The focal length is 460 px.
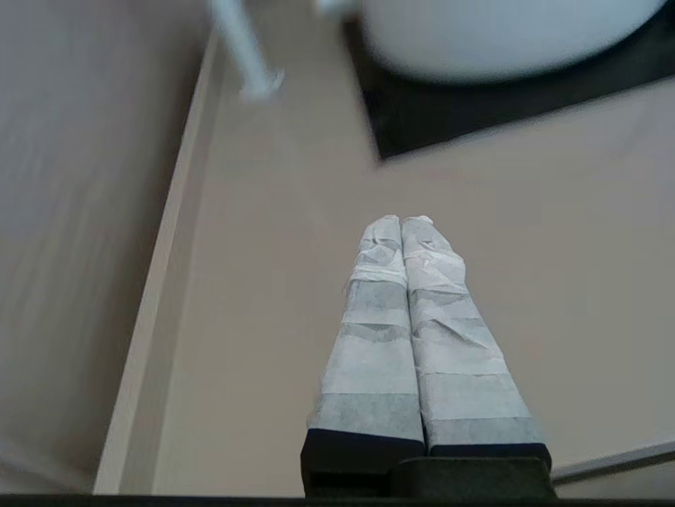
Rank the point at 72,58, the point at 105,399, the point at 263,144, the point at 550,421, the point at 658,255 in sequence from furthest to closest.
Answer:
the point at 263,144
the point at 72,58
the point at 105,399
the point at 658,255
the point at 550,421

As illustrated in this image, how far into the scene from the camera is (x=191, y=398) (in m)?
0.303

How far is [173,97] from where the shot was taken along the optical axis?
56.2cm

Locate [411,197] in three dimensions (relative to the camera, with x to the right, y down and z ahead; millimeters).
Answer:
(60, -45, 368)

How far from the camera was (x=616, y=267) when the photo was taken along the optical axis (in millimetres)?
278

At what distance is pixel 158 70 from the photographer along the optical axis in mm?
546

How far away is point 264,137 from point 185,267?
179 mm

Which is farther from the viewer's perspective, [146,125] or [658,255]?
[146,125]

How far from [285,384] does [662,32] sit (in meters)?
0.473

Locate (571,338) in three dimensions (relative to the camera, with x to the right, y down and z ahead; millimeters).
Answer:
(136, 49, 257)

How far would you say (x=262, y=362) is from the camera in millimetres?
306

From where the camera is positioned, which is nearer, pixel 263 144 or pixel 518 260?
pixel 518 260

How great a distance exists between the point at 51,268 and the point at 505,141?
1.177 ft

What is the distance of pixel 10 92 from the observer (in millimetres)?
332

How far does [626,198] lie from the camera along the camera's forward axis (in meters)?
0.309

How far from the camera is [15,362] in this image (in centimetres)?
27.9

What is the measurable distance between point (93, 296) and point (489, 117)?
0.359 metres

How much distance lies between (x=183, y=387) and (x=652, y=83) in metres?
0.448

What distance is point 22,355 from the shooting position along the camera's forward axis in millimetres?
284

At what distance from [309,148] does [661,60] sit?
1.087 feet

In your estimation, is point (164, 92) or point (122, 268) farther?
point (164, 92)

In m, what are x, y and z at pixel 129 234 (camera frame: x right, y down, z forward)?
(-0.182, -0.016, 0.411)

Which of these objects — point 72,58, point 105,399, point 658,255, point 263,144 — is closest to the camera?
point 658,255
